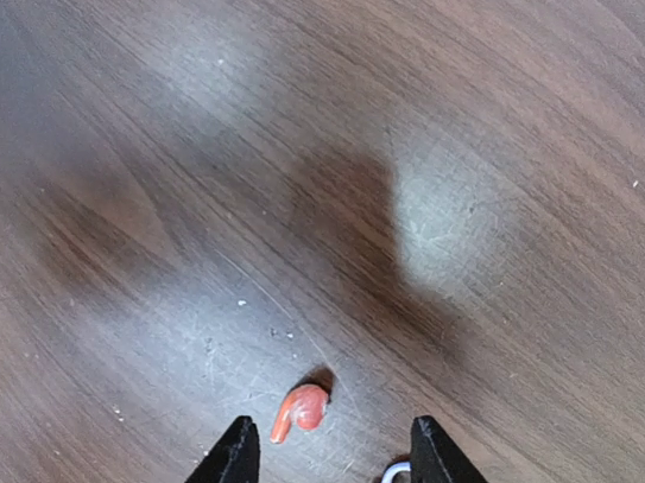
the surface at (374, 13) distance from viewpoint (millimeters) ... 135
the surface at (172, 339) distance to camera (millimeters) ... 156
the surface at (267, 70) or the surface at (73, 466) farther away ... surface at (73, 466)
spatial distance the surface at (633, 478) to the surface at (172, 339) (millimeters) ... 225
the surface at (77, 290) depth value (millimeters) ... 163
depth reading for the surface at (633, 478) (millimeters) ... 130
